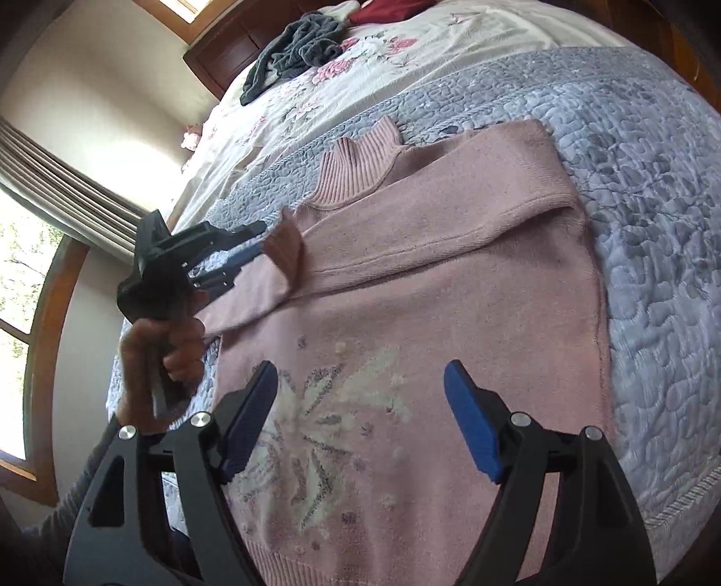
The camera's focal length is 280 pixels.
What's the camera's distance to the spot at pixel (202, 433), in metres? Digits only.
0.067
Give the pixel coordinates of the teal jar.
Not in view.
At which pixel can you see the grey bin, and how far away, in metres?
Can't see any grey bin.
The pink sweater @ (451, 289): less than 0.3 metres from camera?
Yes.
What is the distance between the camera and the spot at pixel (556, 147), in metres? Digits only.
0.207
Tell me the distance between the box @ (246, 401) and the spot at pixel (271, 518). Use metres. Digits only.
Not found.
